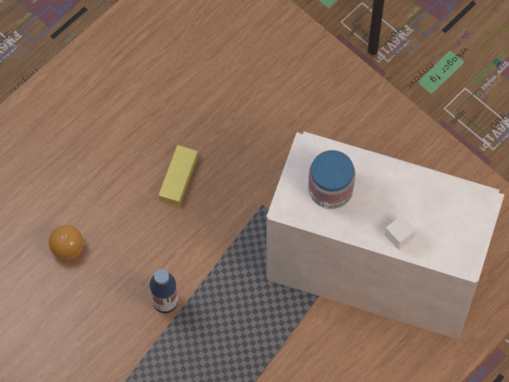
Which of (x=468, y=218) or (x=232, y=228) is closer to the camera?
(x=468, y=218)

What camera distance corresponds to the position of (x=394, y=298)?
11.547 ft

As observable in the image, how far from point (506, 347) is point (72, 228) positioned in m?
1.26

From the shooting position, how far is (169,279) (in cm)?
353.4

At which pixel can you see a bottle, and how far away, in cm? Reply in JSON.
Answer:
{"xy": [164, 291], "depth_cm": 353.7}

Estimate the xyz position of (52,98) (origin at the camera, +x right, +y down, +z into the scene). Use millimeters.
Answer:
(-451, -207, 3847)

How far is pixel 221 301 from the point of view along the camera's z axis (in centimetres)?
365.2

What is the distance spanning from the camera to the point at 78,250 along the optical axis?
3655mm

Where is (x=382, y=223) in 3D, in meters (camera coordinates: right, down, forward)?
(0.250, 0.063, 3.352)

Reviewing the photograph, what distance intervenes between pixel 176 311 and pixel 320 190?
0.52m

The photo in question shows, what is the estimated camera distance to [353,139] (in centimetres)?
380.2

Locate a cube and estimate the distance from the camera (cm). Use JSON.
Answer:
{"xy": [400, 232], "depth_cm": 330.0}

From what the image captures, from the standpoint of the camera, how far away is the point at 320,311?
364.4 centimetres

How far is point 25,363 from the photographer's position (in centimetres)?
360.2

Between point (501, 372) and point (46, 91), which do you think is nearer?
point (46, 91)

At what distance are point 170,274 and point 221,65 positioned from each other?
1.858 ft

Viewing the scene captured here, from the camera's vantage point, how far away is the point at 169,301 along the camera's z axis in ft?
11.75

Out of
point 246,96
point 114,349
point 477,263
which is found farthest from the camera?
point 246,96

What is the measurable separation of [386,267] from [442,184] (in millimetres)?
198
